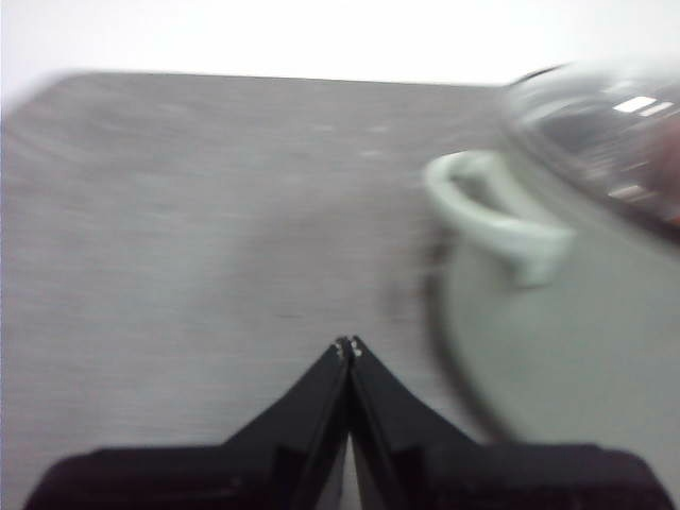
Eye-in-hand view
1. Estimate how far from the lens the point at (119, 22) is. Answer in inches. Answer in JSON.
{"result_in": 26.2}
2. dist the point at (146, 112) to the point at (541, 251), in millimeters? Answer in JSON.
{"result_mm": 532}
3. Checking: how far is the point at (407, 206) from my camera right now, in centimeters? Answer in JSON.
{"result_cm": 42.9}
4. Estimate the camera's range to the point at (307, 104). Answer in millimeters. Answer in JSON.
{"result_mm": 635}
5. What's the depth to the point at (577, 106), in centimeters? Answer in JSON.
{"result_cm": 28.9}
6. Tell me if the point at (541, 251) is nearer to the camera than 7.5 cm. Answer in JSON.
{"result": false}
